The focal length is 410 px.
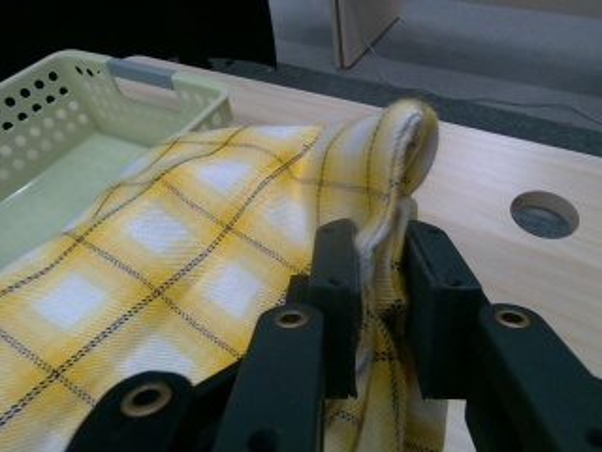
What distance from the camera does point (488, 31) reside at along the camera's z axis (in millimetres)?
1877

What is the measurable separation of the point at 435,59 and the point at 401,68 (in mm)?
170

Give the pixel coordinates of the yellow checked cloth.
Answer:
(174, 274)

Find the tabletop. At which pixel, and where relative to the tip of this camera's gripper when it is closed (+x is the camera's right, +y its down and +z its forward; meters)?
[544, 213], offset (0.175, -0.016, 0.197)

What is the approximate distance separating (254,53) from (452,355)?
165.1 cm

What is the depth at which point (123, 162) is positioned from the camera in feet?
1.354

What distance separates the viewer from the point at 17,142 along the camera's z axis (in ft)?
1.298

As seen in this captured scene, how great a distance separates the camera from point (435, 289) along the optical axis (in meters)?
0.070

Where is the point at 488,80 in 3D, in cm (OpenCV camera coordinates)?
(77.2, -60.1, 161.5)

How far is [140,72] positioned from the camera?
361 millimetres

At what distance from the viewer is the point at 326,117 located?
420 millimetres

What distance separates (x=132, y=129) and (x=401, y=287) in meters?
0.405

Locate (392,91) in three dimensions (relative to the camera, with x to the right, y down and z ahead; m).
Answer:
(0.376, -0.550, 1.643)

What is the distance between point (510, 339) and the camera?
6.0 centimetres

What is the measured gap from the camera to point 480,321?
6.6 centimetres

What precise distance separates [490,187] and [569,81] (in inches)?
63.62

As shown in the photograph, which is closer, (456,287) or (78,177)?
(456,287)

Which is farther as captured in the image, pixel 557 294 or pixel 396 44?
pixel 396 44

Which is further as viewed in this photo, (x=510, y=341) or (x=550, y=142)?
(x=550, y=142)
